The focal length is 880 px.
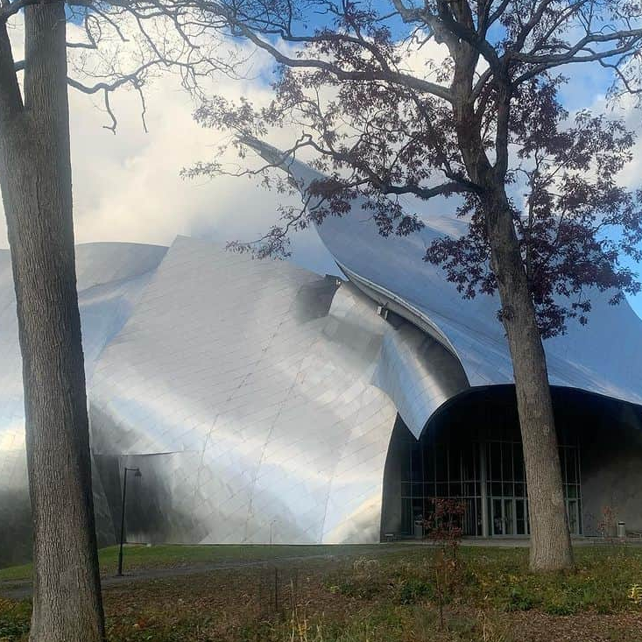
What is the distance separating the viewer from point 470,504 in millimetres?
29397

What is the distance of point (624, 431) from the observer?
97.8 feet

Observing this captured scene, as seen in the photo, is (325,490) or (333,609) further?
(325,490)

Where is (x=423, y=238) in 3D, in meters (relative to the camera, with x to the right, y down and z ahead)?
(3.30, -2.63, 28.19)

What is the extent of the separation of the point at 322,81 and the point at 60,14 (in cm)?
828

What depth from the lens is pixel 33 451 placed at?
775cm

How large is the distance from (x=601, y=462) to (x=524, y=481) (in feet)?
9.61

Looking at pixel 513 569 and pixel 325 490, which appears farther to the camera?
pixel 325 490

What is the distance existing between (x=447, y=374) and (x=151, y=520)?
32.7 feet

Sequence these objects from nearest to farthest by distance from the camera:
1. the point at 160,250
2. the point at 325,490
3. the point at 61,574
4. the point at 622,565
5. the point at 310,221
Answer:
1. the point at 61,574
2. the point at 622,565
3. the point at 310,221
4. the point at 325,490
5. the point at 160,250

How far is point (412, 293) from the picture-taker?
2434 centimetres

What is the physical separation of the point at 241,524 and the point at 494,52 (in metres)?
14.7

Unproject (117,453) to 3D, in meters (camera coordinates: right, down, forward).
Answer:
(-5.99, 3.92, 26.10)

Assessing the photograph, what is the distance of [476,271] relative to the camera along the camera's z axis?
18106 mm

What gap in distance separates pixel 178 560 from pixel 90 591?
42.1 feet

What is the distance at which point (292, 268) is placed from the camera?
30.4m

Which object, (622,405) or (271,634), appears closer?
(271,634)

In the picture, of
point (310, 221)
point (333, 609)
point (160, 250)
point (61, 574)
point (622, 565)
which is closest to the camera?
point (61, 574)

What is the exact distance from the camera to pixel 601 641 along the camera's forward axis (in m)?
8.26

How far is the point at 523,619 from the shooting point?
9.69 m

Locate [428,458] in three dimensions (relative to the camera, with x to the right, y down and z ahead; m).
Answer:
(3.61, 4.61, 29.07)

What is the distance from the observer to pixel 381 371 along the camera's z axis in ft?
80.8

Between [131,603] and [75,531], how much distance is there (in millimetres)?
4630
